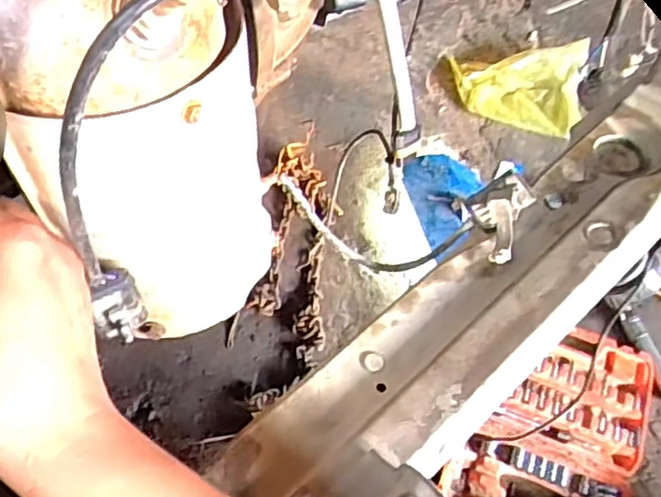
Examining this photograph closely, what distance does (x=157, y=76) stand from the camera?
304mm

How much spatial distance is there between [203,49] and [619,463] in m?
0.83

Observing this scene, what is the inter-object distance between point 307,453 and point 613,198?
31.0 cm

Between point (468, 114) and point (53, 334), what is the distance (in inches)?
41.18

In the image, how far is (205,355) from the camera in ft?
3.26

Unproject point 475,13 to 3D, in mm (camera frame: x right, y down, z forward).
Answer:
(294, -475, 1365)

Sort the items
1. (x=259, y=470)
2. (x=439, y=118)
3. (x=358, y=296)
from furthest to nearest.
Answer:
(x=439, y=118), (x=358, y=296), (x=259, y=470)

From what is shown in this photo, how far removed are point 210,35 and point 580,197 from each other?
35.0 centimetres

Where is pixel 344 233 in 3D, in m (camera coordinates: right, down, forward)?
(0.023, -0.025, 1.084)

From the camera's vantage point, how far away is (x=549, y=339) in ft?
1.69

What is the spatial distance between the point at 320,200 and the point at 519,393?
1.401ft

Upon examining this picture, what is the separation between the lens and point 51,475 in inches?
10.31

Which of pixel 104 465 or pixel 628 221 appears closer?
pixel 104 465

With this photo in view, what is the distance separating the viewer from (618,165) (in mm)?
586

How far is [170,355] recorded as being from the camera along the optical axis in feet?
3.26

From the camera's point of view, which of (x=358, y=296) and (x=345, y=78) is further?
(x=345, y=78)

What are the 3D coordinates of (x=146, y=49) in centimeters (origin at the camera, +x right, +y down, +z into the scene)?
(-8.0, -8.6, 29.1)

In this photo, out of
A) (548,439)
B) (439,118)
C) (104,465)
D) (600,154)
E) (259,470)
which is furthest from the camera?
(439,118)

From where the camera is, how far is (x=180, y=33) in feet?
0.99

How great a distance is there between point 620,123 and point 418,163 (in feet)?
1.78

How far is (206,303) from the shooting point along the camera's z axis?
43.5 cm

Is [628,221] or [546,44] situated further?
[546,44]

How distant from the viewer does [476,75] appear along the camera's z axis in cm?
124.5
